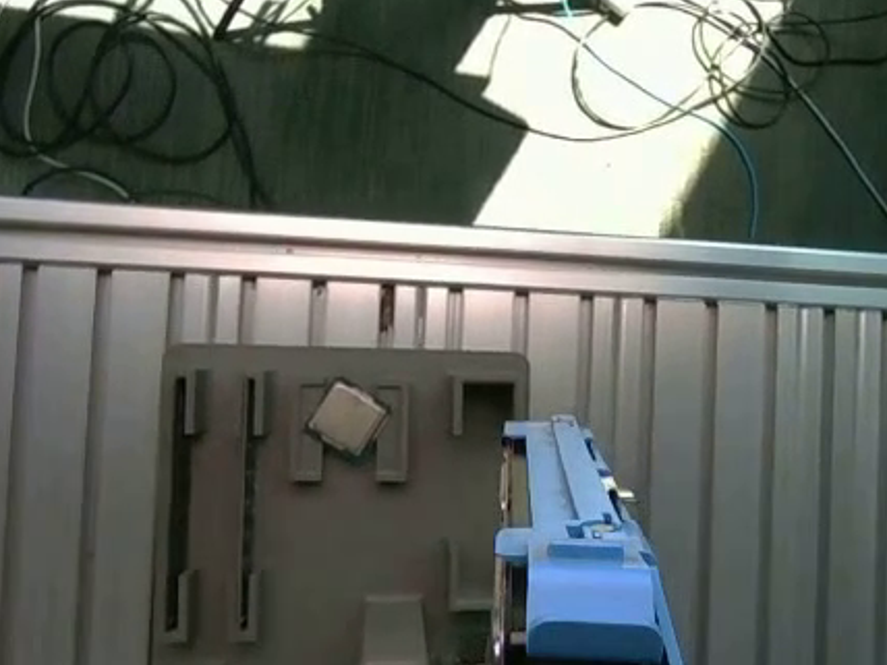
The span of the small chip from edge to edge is 4 centimeters.
